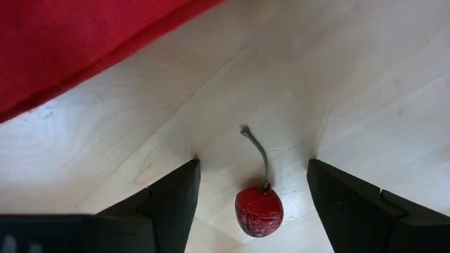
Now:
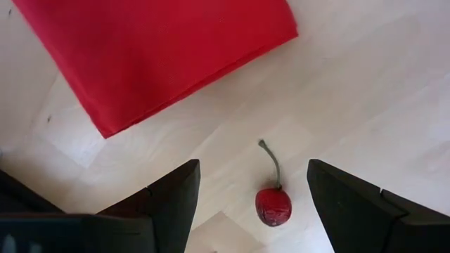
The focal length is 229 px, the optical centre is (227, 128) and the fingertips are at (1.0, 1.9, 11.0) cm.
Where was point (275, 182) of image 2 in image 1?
[262, 179]
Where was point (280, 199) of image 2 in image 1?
[269, 204]
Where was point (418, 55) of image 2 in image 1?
out of view
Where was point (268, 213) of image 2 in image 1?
[254, 224]
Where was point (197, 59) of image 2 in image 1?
out of view
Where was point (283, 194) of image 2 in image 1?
[272, 196]
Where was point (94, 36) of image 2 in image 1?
out of view
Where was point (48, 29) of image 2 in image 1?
out of view
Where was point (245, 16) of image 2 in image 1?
out of view
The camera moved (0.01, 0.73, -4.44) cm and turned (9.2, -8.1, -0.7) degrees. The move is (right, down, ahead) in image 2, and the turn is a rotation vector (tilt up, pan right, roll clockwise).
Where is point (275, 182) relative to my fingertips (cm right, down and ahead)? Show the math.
Match in image 1: (262, 179)
Lens distortion: small
Without the rotation = (262, 179) rotated by (-9.2, 8.1, 0.7) degrees = (298, 223)
Parallax in y = 223 − 182 = 41 px
Pixels from centre = 223 − 128 = 95 px
Depth = (focal length × move down − pixels from centre × move ahead) / parallax = (229 × 0.73 − 95 × (-4.44)) / 41 = (167.17 − (-421.8)) / 41 = 588.97 / 41 = 14.4 cm
Right of the camera = (x − centre x) × depth / focal length = (275 − 227) × 14.4 / 229 = 3.0 cm
Down from the camera = (y − centre y) × depth / focal length = (182 − 128) × 14.4 / 229 = 3.4 cm
From the fingertips = (right, down, depth) − fingertips = (3.0, 3.4, 14.4) − (1.0, 1.9, 11.0) = (2.0, 1.5, 3.4) cm
Between the fingers? no
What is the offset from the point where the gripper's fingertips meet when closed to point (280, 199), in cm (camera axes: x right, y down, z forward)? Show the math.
Match in image 1: (269, 204)
Lens distortion: small
Without the rotation = (269, 204) rotated by (-9.2, 8.1, 0.7) degrees = (307, 252)
Parallax in y = 252 − 199 = 53 px
Pixels from centre = 252 − 128 = 124 px
Depth = (focal length × move down − pixels from centre × move ahead) / parallax = (229 × 0.73 − 124 × (-4.44)) / 53 = (167.17 − (-550.56)) / 53 = 717.73 / 53 = 13.5 cm
Right of the camera = (x − centre x) × depth / focal length = (280 − 227) × 13.5 / 229 = 3.1 cm
Down from the camera = (y − centre y) × depth / focal length = (199 − 128) × 13.5 / 229 = 4.2 cm
From the fingertips = (right, down, depth) − fingertips = (3.1, 4.2, 13.5) − (1.0, 1.9, 11.0) = (2.1, 2.3, 2.5) cm
Between the fingers? no
